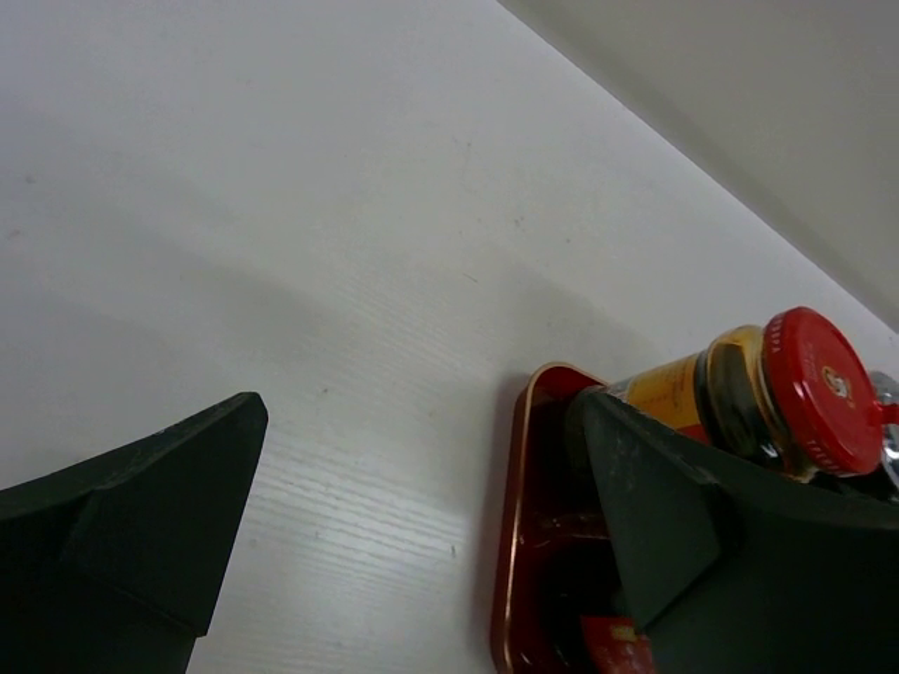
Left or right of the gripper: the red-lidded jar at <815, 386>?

right

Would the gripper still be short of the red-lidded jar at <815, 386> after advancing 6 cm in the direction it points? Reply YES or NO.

NO

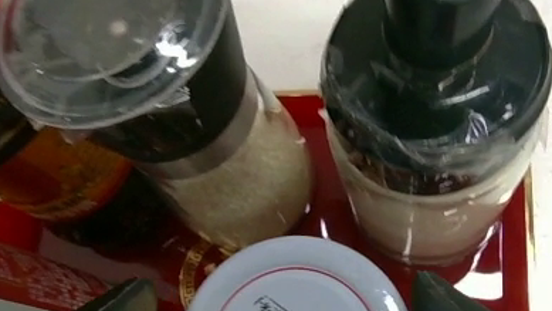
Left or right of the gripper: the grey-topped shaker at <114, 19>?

left

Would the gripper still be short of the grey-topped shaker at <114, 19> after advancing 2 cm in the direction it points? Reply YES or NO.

YES

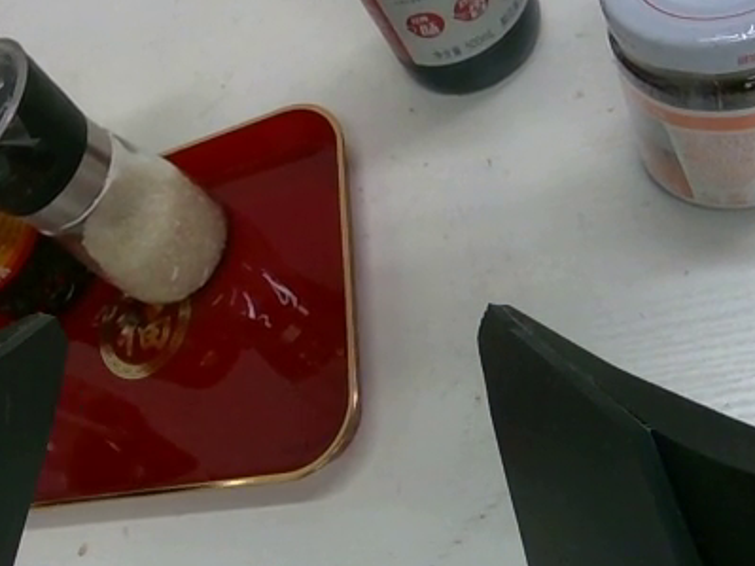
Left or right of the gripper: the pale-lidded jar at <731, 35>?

right

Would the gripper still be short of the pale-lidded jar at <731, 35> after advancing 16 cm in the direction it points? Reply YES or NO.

NO

